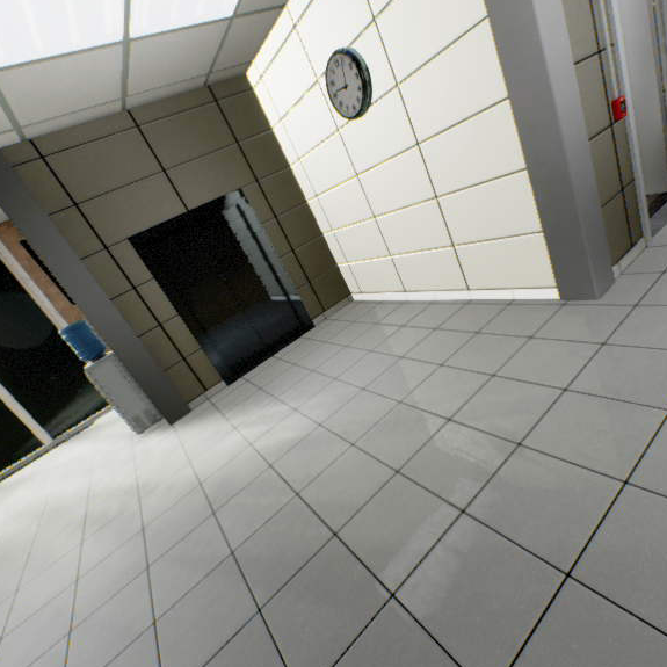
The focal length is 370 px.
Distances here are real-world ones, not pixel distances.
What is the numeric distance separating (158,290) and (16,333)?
347cm

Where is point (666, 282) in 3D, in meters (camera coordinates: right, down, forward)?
(2.43, -0.37, 2.62)

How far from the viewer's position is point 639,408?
183 cm

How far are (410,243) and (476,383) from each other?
2.08m

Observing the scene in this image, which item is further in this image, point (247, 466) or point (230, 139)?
point (230, 139)

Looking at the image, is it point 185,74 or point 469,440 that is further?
point 185,74

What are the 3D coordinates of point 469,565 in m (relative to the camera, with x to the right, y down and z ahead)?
(0.58, 0.99, 1.55)

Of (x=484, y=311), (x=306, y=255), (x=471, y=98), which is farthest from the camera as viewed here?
(x=306, y=255)

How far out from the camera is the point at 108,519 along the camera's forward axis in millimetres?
3326

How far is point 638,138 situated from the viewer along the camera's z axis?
398 cm

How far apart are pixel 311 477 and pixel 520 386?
59.9 inches

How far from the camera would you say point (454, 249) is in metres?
3.72

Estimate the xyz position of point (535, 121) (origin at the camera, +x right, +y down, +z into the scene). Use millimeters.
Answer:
(1377, -1444, 2499)

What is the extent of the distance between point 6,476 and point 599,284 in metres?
8.25

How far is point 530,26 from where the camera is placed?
7.37 feet

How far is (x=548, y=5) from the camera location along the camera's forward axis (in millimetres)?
2236

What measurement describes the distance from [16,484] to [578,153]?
7591 mm

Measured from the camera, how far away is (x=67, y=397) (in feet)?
21.5

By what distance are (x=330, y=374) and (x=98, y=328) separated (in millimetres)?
2637

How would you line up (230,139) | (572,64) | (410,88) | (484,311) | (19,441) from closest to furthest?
(572,64) < (410,88) < (484,311) < (230,139) < (19,441)

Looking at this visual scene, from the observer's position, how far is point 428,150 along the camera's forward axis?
3.32 m

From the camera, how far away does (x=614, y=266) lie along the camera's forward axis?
2956mm

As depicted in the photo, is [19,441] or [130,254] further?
[19,441]
